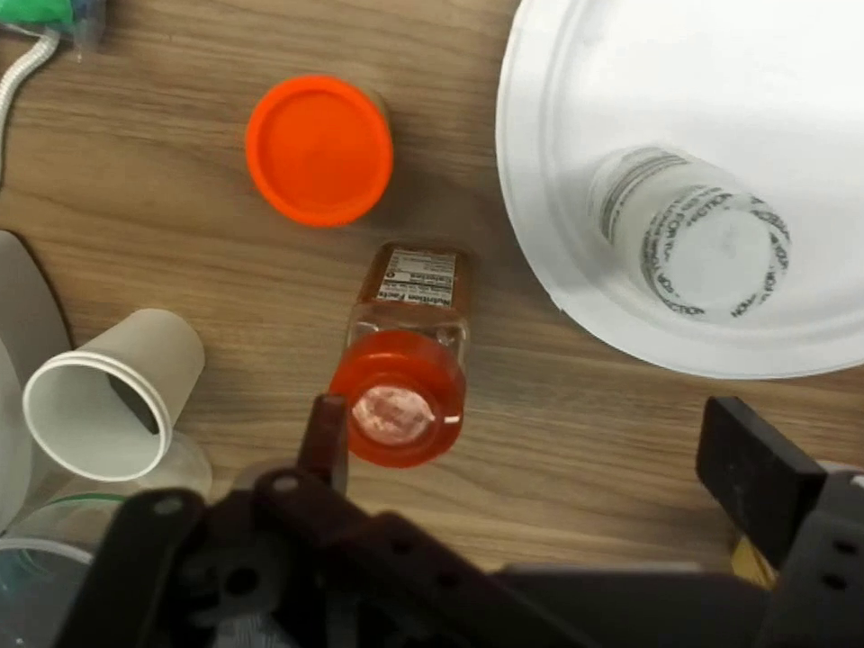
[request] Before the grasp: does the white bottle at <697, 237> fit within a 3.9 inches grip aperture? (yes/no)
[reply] yes
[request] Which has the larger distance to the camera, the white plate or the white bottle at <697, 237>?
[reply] the white plate
